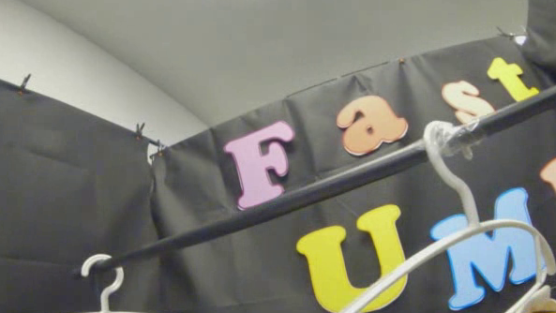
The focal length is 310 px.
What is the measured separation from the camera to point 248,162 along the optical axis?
126.1cm

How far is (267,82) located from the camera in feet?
9.996

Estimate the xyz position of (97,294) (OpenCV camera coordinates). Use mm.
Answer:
(-268, 239, 351)

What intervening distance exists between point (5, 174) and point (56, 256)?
354 millimetres

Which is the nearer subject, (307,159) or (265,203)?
(265,203)

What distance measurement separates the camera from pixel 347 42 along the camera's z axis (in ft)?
8.639

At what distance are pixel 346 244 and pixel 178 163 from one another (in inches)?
35.17

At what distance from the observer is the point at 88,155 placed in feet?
3.485

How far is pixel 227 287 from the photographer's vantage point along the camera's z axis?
935mm

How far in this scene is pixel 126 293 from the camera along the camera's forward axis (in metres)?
0.819

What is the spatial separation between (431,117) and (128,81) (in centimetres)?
225.2

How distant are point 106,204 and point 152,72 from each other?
2.161 metres

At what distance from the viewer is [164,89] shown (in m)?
2.970

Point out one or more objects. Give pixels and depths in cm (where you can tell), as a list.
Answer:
- black rail (314, 188): 28.3 cm
- white hanger (450, 268)

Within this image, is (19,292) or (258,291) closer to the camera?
(19,292)

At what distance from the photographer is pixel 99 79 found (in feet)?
6.140

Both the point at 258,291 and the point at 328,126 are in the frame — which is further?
the point at 328,126

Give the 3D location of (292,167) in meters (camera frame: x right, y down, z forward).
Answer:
(0.056, 0.047, 1.181)
